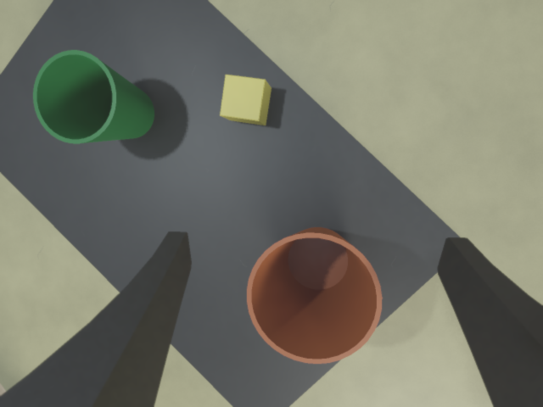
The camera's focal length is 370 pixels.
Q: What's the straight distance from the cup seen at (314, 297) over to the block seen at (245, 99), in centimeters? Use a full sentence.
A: Taking depth into account, the cup seen at (314, 297) and the block seen at (245, 99) are 17.2cm apart.
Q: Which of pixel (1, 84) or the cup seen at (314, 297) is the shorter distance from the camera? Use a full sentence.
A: Measured from the camera, the closer of pixel (1, 84) and the cup seen at (314, 297) is the cup seen at (314, 297).
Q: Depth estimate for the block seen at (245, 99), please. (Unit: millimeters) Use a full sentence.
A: Relative to the camera, the block seen at (245, 99) sits at a depth of 296mm.
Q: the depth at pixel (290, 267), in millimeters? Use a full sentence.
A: From where the picture was taken, pixel (290, 267) is about 332mm away.
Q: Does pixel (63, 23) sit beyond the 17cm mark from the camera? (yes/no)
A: Yes.
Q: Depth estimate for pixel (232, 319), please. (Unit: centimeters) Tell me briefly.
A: Pixel (232, 319) appears at a camera distance of 34.9cm.
